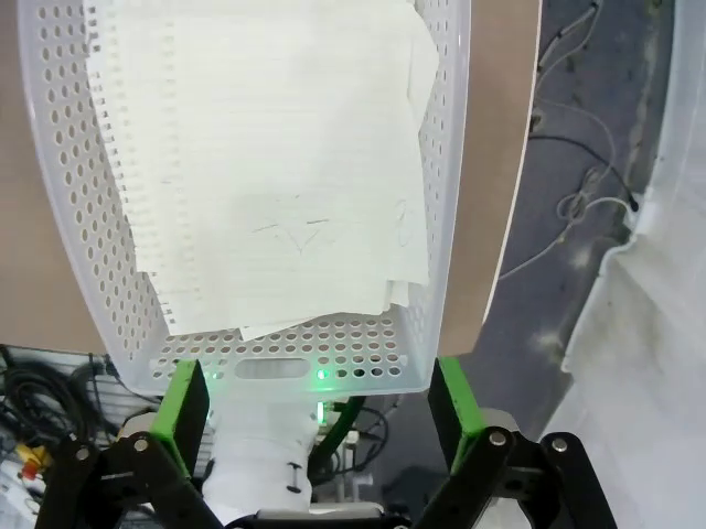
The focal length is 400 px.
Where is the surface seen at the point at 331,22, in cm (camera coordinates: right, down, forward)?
(-1.2, -13.3, 18.3)

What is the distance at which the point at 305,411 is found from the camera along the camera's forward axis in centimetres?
44.4

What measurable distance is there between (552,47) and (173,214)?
3.882 ft

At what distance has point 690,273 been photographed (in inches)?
35.89

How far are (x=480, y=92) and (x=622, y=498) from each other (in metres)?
1.530

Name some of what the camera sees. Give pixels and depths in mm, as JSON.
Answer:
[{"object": "white tray", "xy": [66, 198], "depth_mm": 177}]

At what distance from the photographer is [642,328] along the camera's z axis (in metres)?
1.093

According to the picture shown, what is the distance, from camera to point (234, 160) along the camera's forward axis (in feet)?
0.739

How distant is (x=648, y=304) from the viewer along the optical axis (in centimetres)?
108.1

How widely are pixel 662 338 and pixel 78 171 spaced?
4.649 ft

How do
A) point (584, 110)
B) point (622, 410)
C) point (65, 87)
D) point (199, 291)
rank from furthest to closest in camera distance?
point (622, 410) > point (584, 110) > point (199, 291) > point (65, 87)

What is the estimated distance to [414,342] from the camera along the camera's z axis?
273 millimetres

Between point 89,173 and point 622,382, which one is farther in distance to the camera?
point 622,382

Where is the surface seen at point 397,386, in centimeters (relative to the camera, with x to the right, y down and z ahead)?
(2.9, 7.3, 25.4)

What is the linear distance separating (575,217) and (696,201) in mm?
456

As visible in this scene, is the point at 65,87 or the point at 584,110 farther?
the point at 584,110

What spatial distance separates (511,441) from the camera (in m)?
0.094

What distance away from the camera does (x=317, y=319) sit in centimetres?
30.4
